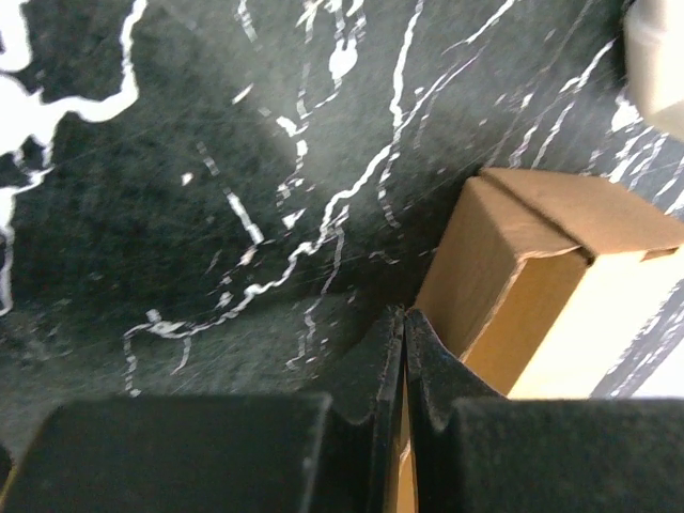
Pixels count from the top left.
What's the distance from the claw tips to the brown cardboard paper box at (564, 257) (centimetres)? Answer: 5.3 centimetres
